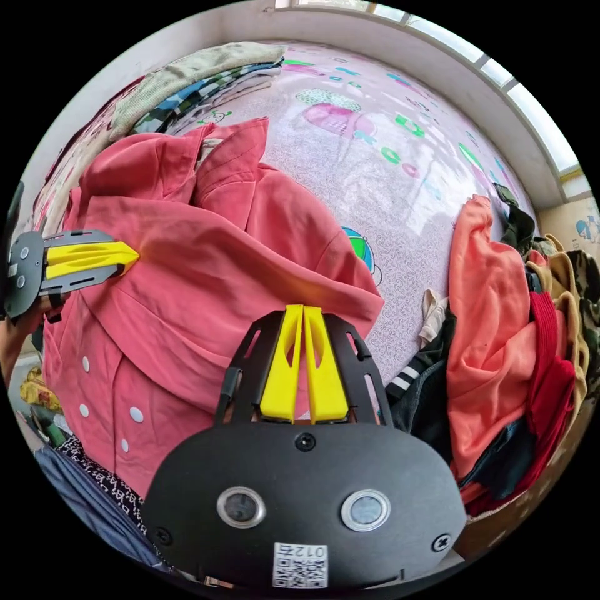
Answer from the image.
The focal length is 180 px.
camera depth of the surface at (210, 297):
18.9 cm
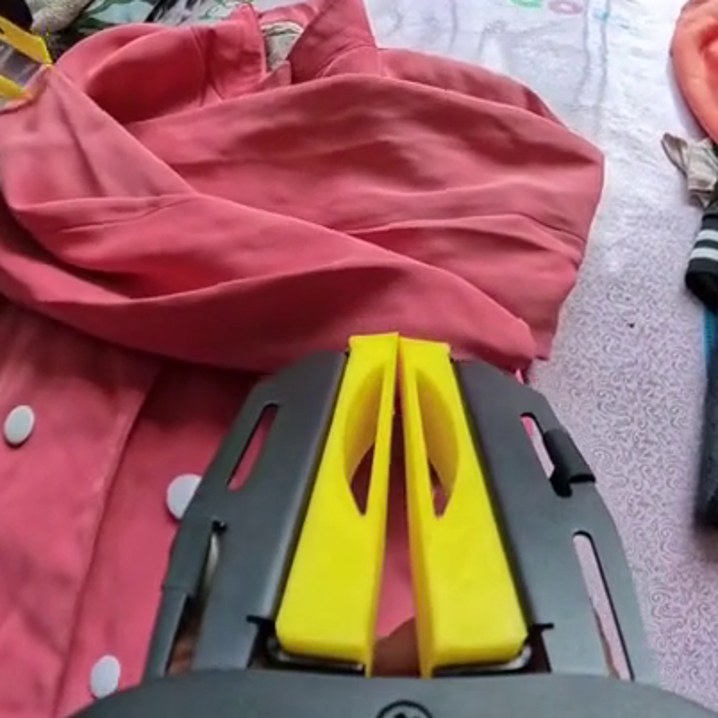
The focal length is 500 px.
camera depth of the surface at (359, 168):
39.2 cm
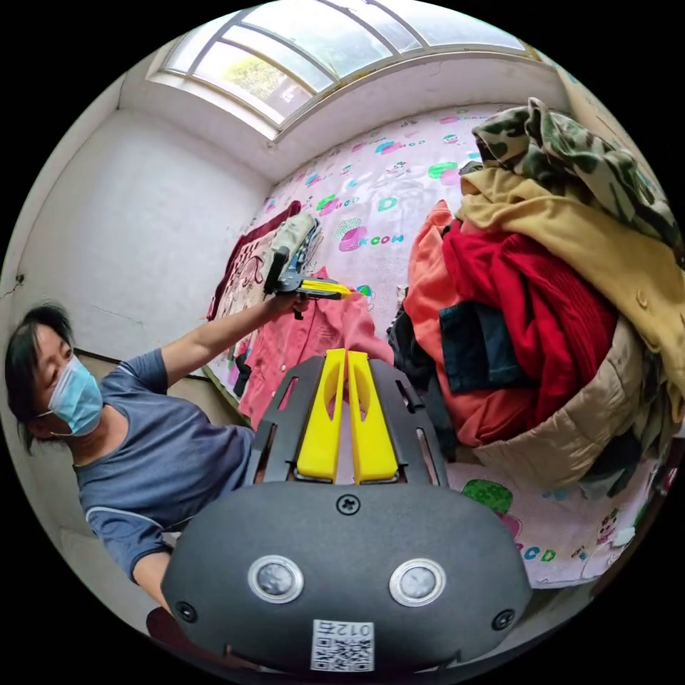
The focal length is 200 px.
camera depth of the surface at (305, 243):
108.2 cm
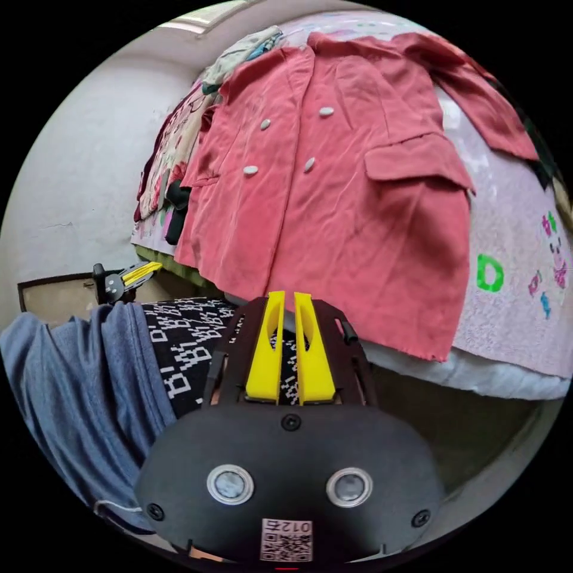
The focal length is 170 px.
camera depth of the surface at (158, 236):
78.3 cm
